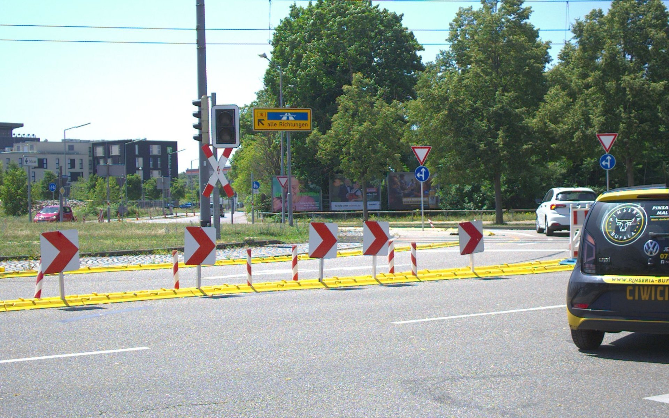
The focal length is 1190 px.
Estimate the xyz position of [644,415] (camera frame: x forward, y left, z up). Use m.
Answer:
(7.91, -2.07, -1.39)

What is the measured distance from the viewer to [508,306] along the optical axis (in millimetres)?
14703

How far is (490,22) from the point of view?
6544cm

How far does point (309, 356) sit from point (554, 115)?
49.1 meters

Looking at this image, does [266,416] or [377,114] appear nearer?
[266,416]

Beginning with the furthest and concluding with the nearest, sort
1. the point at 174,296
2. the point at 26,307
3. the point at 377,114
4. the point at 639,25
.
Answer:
the point at 377,114, the point at 639,25, the point at 174,296, the point at 26,307

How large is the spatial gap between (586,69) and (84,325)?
51033 mm

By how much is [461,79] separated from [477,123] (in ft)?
14.6

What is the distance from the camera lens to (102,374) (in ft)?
31.5

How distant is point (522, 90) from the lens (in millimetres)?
65381

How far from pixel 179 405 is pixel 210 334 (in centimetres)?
366

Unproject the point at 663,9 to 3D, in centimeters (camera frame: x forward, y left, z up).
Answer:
(5705, -1585, 929)

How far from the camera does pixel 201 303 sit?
15601mm

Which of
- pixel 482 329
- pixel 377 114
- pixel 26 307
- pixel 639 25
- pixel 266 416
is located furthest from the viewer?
pixel 377 114

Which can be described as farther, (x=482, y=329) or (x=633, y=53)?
(x=633, y=53)

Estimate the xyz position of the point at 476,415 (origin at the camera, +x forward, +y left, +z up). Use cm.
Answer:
(794, -96, -139)

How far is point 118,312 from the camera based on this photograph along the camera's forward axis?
14.2m

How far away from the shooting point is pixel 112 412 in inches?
318

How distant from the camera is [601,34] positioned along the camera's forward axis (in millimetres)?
57546

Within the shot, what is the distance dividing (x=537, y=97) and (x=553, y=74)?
165 cm

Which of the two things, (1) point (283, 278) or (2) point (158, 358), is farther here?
(1) point (283, 278)

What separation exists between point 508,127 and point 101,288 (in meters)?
46.1

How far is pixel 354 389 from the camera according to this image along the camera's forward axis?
29.1 feet
